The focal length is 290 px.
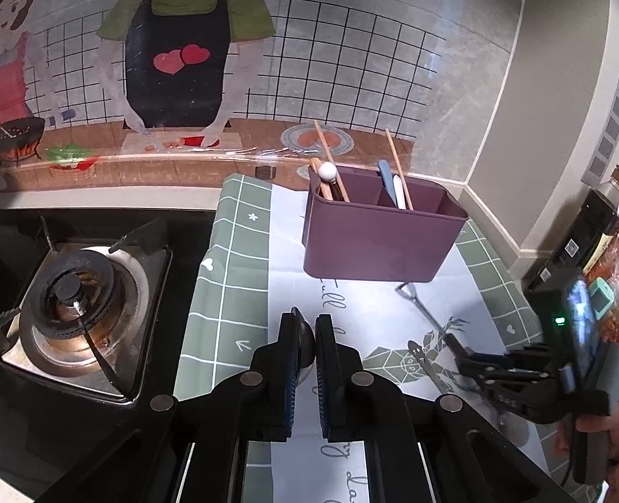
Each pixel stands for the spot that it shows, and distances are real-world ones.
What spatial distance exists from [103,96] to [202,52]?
180mm

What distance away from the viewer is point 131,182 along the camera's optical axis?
425 millimetres

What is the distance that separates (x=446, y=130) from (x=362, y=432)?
1.676 feet

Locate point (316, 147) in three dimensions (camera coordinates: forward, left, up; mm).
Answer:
(447, -12, 167)

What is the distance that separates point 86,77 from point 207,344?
44.8 cm

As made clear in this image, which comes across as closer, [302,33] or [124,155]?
[302,33]

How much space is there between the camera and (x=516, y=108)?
358mm

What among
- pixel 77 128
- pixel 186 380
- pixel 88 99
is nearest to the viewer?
pixel 186 380

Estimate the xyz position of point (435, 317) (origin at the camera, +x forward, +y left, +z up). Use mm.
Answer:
(329, -157, -83)

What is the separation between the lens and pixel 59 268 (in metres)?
0.239

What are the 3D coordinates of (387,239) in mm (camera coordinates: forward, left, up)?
(313, -87, 13)

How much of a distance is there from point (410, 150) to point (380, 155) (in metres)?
0.058

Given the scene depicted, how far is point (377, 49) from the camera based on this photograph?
340 millimetres

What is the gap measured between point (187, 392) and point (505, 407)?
265 millimetres

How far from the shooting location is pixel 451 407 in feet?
0.206

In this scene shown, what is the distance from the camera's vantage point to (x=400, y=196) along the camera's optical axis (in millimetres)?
347

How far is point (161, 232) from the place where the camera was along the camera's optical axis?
306 mm

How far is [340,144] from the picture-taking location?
44.8cm

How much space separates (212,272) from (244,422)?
263 millimetres

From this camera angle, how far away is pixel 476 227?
456 millimetres

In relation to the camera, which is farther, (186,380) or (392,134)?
(392,134)

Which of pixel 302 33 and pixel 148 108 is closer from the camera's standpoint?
pixel 302 33

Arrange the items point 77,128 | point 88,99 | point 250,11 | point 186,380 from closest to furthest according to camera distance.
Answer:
point 186,380 → point 250,11 → point 88,99 → point 77,128
